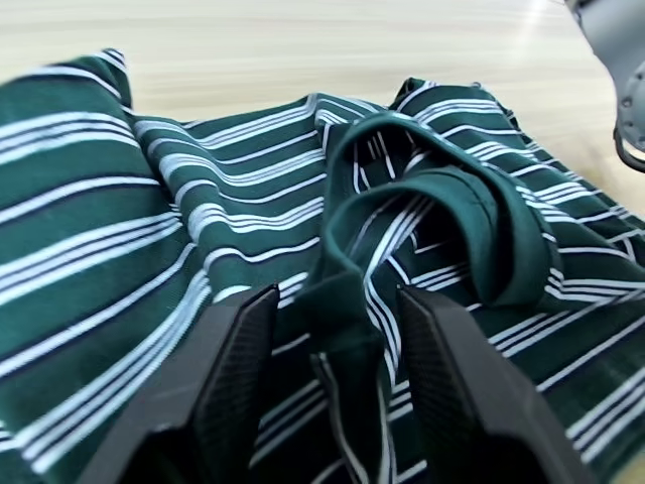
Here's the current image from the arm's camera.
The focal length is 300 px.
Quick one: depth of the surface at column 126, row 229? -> 11.1 cm.
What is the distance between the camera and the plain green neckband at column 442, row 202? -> 12.7 cm.
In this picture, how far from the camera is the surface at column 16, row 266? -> 9.2 cm.
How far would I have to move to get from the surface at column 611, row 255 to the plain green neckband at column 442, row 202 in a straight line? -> 8.5 cm.
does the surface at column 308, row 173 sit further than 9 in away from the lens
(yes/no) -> No.
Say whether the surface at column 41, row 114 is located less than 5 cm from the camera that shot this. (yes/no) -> No.
